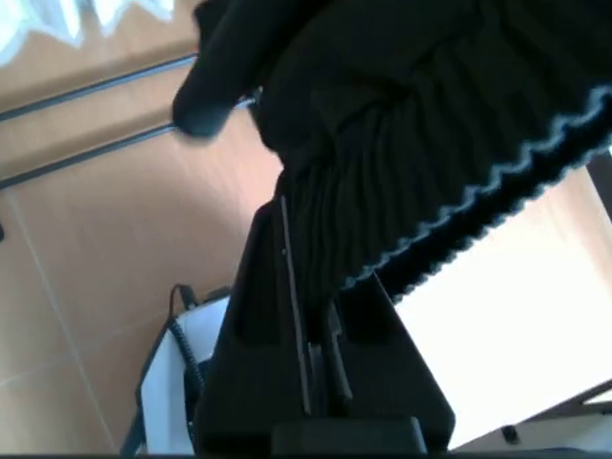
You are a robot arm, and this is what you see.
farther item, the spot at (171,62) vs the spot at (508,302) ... The spot at (508,302)
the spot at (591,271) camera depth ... 57.7 inches
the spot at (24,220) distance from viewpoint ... 39.3 inches
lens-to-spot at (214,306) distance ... 34.1 inches
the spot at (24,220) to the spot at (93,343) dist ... 13.7 inches
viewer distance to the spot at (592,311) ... 57.0 inches
